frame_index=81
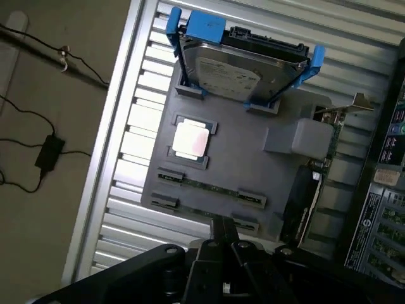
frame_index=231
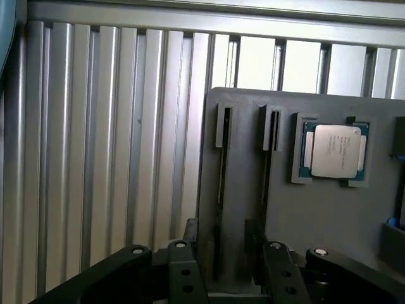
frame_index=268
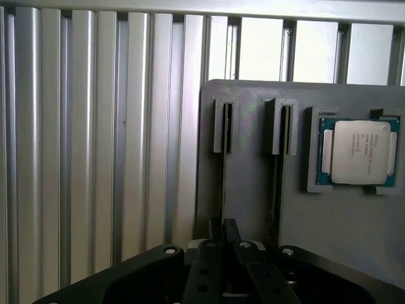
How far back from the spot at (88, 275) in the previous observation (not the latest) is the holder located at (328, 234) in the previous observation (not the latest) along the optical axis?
13.2 centimetres.
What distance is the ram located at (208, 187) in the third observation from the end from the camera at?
33.3 centimetres.
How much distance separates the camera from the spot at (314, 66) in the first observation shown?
17.4 centimetres.
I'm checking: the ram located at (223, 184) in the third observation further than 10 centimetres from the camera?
Yes.
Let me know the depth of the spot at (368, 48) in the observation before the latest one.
21.5 centimetres.
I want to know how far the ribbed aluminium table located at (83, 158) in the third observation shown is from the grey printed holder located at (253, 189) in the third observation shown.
12.7 centimetres.
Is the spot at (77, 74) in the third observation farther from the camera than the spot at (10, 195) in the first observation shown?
No.
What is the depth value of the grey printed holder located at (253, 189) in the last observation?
17.7 centimetres.
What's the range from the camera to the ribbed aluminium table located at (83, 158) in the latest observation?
18.3 centimetres.
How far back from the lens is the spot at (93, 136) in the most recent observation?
18.4 centimetres.
